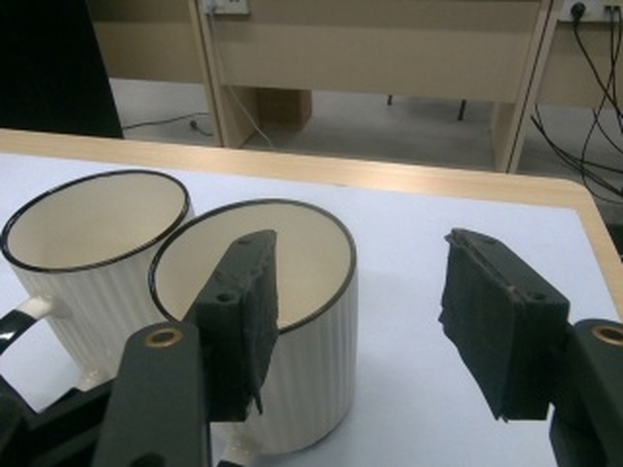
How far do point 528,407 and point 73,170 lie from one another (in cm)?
50.0

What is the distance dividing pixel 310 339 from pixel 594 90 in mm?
1602

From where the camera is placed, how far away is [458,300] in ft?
0.302

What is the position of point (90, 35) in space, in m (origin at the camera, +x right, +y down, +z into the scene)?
(-0.685, -0.613, 1.325)

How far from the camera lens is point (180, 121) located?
2318 mm

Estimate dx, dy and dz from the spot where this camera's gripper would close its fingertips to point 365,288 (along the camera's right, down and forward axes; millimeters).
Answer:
(25, 30, 184)

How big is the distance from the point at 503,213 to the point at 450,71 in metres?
1.277

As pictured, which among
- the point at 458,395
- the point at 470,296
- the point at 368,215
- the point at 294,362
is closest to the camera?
the point at 470,296

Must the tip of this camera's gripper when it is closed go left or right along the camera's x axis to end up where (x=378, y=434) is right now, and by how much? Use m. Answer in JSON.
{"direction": "right", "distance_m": 0.022}

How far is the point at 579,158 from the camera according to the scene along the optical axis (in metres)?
1.772

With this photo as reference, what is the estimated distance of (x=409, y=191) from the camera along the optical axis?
1.409 feet

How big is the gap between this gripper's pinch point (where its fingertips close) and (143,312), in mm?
130

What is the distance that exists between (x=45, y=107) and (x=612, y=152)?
2.266 meters

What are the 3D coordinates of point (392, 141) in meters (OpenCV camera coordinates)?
(0.387, -0.441, 2.010)

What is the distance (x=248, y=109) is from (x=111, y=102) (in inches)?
27.01

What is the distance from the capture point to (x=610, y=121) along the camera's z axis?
6.674 feet

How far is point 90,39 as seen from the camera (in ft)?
4.367

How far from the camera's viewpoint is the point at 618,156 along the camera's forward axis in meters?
1.771

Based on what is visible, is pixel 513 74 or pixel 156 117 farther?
pixel 156 117

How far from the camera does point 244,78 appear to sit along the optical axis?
5.598ft

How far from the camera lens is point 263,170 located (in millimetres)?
483

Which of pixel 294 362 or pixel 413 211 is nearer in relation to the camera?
pixel 294 362

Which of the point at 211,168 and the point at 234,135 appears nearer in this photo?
the point at 211,168

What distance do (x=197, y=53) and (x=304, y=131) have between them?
657 mm

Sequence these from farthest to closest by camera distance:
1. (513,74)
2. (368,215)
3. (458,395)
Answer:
(513,74), (368,215), (458,395)

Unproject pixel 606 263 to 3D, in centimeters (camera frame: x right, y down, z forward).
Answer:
(23.5, 2.4, 32.7)

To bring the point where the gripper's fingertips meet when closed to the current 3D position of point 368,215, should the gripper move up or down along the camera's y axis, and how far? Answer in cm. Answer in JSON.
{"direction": "up", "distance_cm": 2.5}
